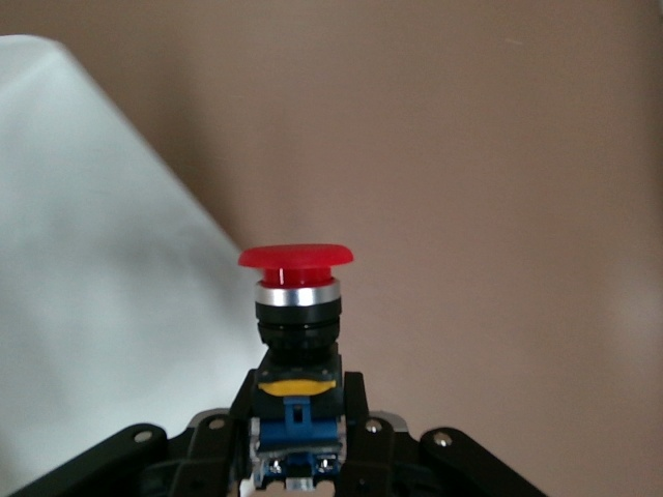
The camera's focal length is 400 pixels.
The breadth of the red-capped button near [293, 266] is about 0.6 inches.
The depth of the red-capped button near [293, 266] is 5.2 inches.
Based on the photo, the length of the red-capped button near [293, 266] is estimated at 1.2 inches.
